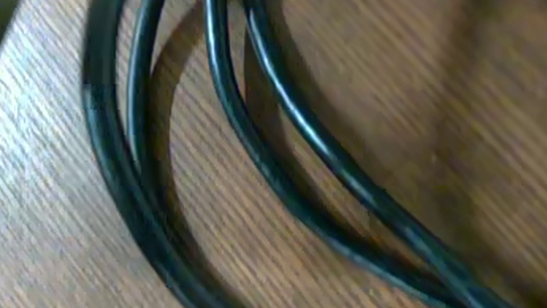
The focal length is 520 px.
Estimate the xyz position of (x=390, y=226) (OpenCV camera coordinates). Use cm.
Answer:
(2.6, 1.6, 11.7)

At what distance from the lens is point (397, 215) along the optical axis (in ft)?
0.381

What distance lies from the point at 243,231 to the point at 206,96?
0.117 feet

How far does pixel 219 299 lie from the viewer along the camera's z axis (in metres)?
0.126

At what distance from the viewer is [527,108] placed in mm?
119

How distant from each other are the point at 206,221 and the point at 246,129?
0.025 metres

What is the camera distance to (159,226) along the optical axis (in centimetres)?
12.8

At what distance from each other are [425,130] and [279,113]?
3.5cm

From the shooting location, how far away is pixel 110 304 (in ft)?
0.428

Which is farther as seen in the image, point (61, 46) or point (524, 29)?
point (61, 46)

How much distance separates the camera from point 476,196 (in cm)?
11.9

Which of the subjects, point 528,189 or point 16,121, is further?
point 16,121

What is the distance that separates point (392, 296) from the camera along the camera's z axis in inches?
4.69

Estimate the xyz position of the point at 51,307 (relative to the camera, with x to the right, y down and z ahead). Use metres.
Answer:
(-0.058, 0.040, 0.133)

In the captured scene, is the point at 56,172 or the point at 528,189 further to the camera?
the point at 56,172

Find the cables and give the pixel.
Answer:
(113,119)

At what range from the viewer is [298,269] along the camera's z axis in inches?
4.87
